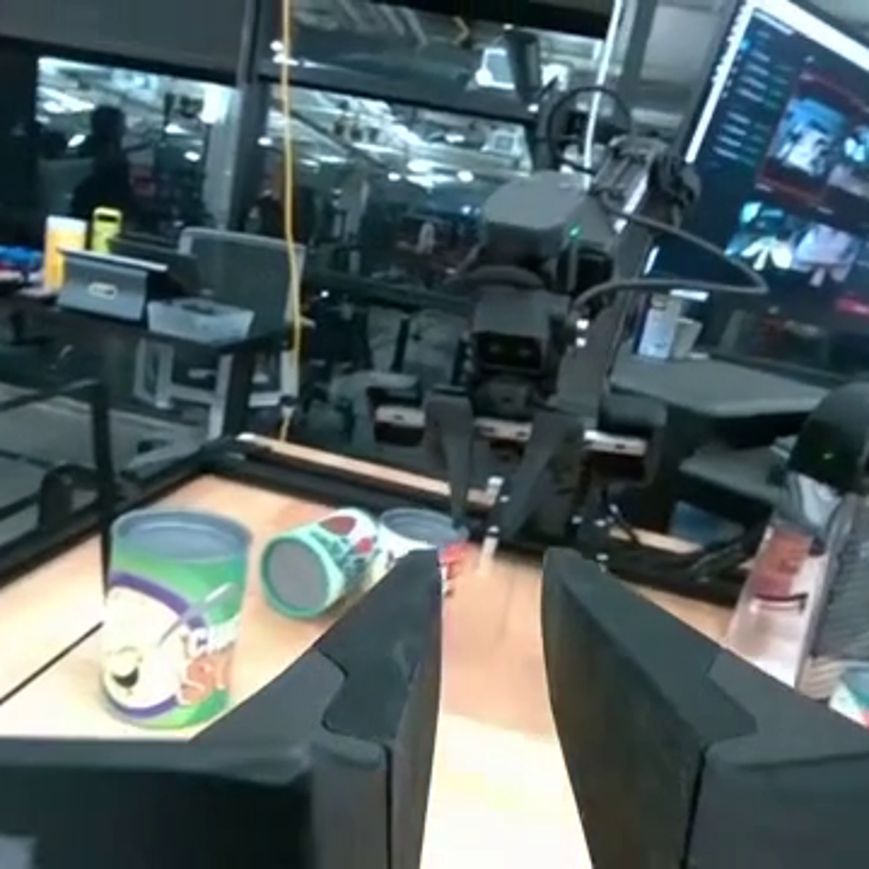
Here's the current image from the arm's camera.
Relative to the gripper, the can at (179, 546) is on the left.
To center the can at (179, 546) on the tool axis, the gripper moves 12.1 cm left and 11.5 cm down.
